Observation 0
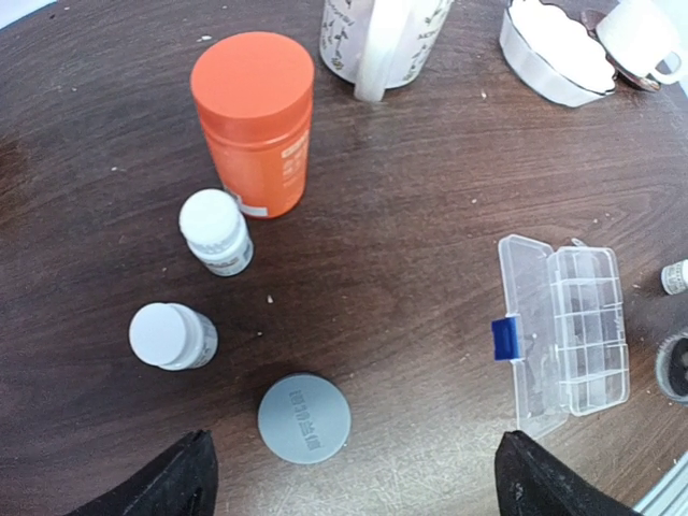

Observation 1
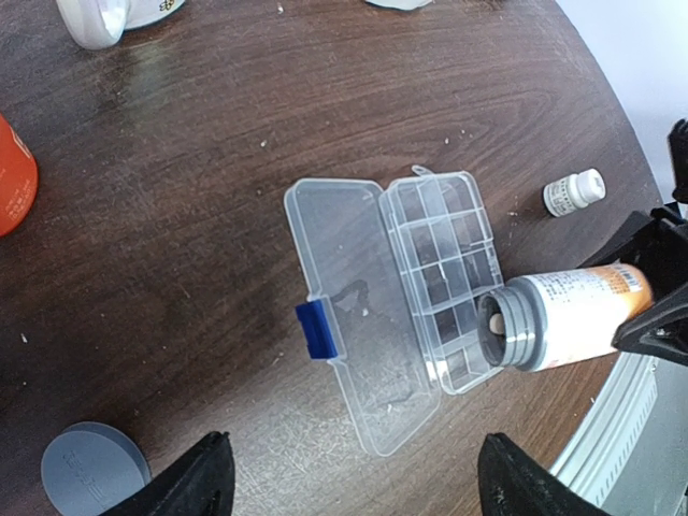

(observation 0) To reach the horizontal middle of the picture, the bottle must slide right.
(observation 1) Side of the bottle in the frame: right.
